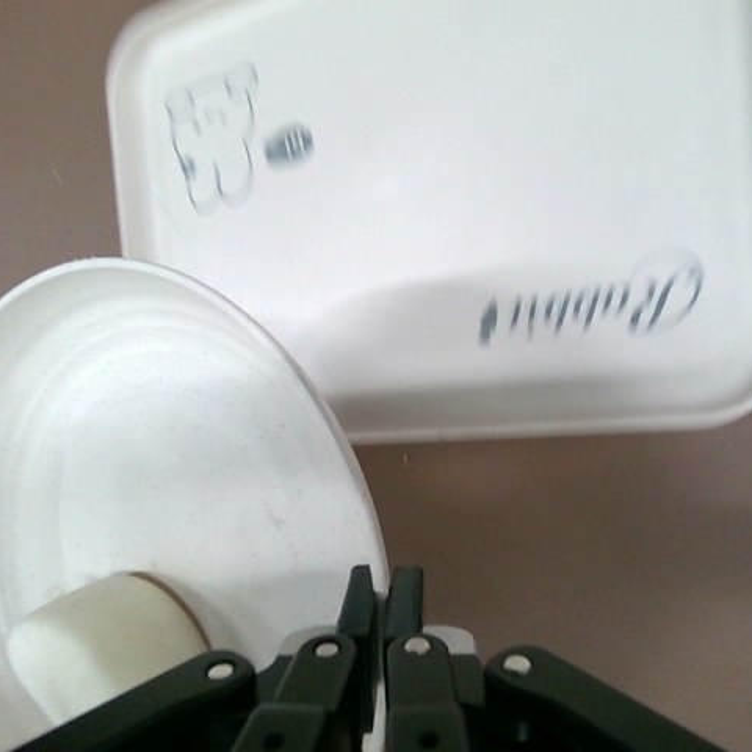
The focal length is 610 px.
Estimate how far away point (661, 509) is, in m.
0.230
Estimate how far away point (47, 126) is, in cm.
35.1
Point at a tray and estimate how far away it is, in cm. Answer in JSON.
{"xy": [516, 206], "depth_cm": 24.2}
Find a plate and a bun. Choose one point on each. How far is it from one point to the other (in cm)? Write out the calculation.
Plate: pixel (141, 441), depth: about 19.0 cm
Bun: pixel (94, 635), depth: about 19.4 cm
Gap in the image plane: about 6.6 cm
Depth gap = 19.4 - 19.0 = 0.4 cm
Total distance = sqrt(gap in the image plane^2 + depth gap^2) = sqrt(6.6^2 + 0.4^2) = 6.6 cm
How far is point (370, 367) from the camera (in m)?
0.273
